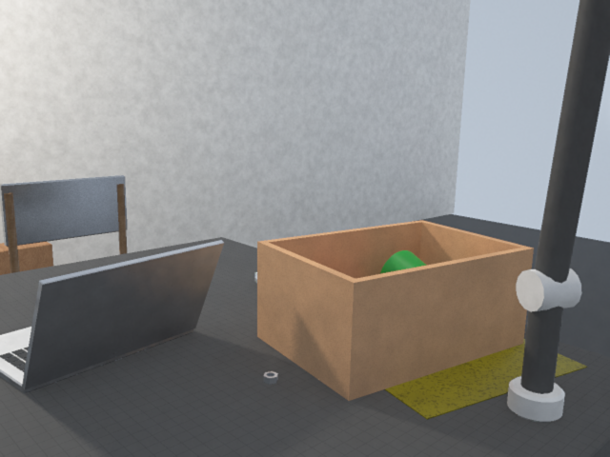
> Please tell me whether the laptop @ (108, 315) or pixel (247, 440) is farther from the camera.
the laptop @ (108, 315)
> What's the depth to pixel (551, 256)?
roughly 72.5 cm
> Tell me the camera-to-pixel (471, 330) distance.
roughly 92.3 cm
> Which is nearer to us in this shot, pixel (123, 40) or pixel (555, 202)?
pixel (555, 202)
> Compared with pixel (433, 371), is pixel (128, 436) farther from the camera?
no
